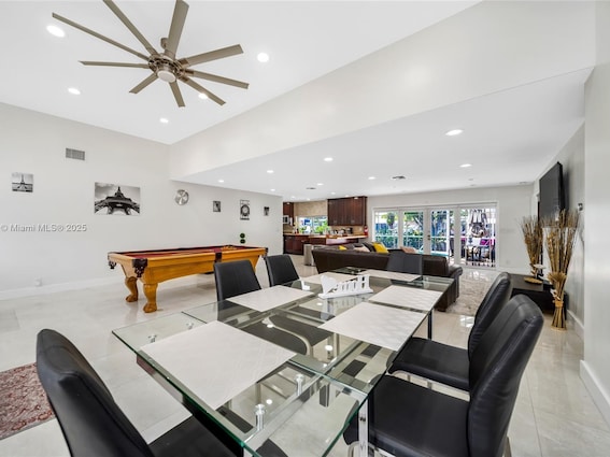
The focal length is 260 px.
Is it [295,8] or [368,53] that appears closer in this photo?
[295,8]

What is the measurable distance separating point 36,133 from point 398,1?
5.84 m

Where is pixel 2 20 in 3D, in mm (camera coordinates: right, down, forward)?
(-2926, -2005, 2312)

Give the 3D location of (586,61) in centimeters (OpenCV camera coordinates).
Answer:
(205, -122, 198)

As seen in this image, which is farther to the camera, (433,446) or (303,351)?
(303,351)

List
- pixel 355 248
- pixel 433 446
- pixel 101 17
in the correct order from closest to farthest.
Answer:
pixel 433 446 → pixel 101 17 → pixel 355 248

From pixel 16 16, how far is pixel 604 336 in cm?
555

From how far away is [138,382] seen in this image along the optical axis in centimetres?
201

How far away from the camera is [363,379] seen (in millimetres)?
1052

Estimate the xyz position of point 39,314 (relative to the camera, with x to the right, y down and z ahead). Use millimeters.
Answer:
(-3716, 1200, 3366)

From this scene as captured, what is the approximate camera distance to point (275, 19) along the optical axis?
2.39 meters

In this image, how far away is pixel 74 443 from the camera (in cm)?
64

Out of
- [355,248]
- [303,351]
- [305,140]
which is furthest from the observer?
[355,248]

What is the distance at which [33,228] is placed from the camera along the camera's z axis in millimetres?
4202

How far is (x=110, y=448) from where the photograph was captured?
0.56m

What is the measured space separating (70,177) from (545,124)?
24.0ft

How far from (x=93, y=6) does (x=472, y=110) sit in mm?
3671

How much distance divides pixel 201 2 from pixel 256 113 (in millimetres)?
1848

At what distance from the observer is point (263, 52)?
2795 millimetres

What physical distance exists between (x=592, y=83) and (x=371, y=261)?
316 centimetres

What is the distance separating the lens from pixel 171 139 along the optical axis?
18.2ft

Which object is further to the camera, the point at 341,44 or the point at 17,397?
the point at 341,44

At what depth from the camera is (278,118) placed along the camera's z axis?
3.76 meters
